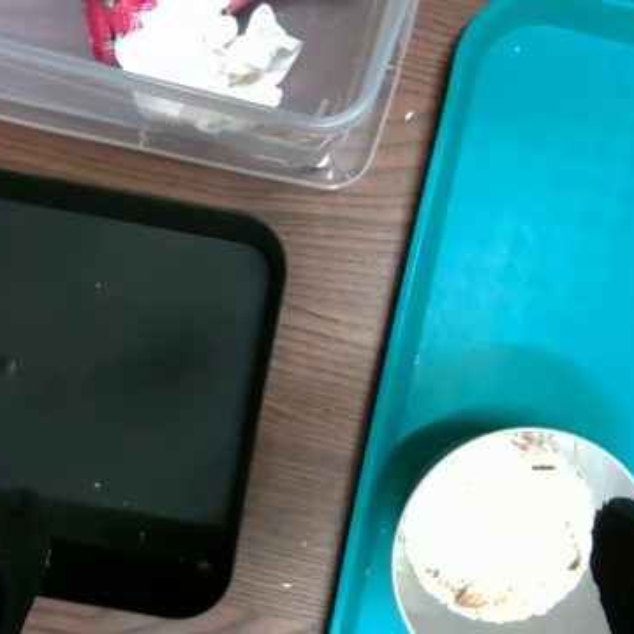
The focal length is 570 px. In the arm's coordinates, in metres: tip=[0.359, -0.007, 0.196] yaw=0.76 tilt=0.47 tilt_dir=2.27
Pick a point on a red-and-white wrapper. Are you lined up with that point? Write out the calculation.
Red-and-white wrapper: pixel (118, 27)
Going straight down, the gripper lands at: (306, 388)
Offset right in the image ≈ -0.089 m
Offset up in the image ≈ 0.170 m
Image right, in the arm's axes = (cos(yaw), sin(yaw)) = (cos(0.76), sin(0.76)) = (0.725, 0.689)
Image up, in the arm's axes = (-sin(yaw), cos(yaw)) = (-0.689, 0.725)
Move = offset right * image right + offset up * image up = -0.089 * (0.725, 0.689) + 0.170 * (-0.689, 0.725) = (-0.182, 0.062) m
Goal = tip + move = (0.359, -0.007) + (-0.182, 0.062) = (0.177, 0.055) m
Length of the move = sqrt((-0.182)^2 + 0.062^2) = 0.192 m
Lined up (within 0.02 m)? 0.192 >= 0.02, so no
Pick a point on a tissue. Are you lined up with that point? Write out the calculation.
Tissue: pixel (226, 43)
Going straight down, the gripper lands at: (306, 388)
Offset right in the image ≈ -0.039 m
Offset up in the image ≈ 0.162 m
Image right, in the arm's axes = (cos(yaw), sin(yaw)) = (cos(0.76), sin(0.76)) = (0.725, 0.689)
Image up, in the arm's axes = (-sin(yaw), cos(yaw)) = (-0.689, 0.725)
Move = offset right * image right + offset up * image up = -0.039 * (0.725, 0.689) + 0.162 * (-0.689, 0.725) = (-0.140, 0.091) m
Goal = tip + move = (0.359, -0.007) + (-0.140, 0.091) = (0.219, 0.084) m
Length of the move = sqrt((-0.140)^2 + 0.091^2) = 0.167 m
Lined up (within 0.02 m)? 0.167 >= 0.02, so no
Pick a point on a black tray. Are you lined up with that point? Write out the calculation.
Black tray: pixel (4, 353)
Going straight down, the gripper lands at: (306, 388)
Offset right in the image ≈ -0.157 m
Offset up in the image ≈ 0.017 m
Image right, in the arm's axes = (cos(yaw), sin(yaw)) = (cos(0.76), sin(0.76)) = (0.725, 0.689)
Image up, in the arm's axes = (-sin(yaw), cos(yaw)) = (-0.689, 0.725)
Move = offset right * image right + offset up * image up = -0.157 * (0.725, 0.689) + 0.017 * (-0.689, 0.725) = (-0.126, -0.096) m
Goal = tip + move = (0.359, -0.007) + (-0.126, -0.096) = (0.233, -0.103) m
Length of the move = sqrt((-0.126)^2 + (-0.096)^2) = 0.158 m
Lined up (within 0.02 m)? 0.158 >= 0.02, so no
